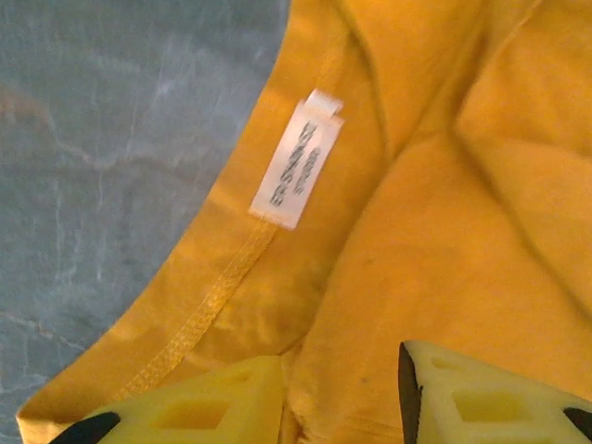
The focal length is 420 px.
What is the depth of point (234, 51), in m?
0.141
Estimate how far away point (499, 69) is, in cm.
15.4
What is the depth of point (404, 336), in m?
0.150
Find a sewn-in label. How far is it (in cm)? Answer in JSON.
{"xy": [298, 161], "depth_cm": 14.4}
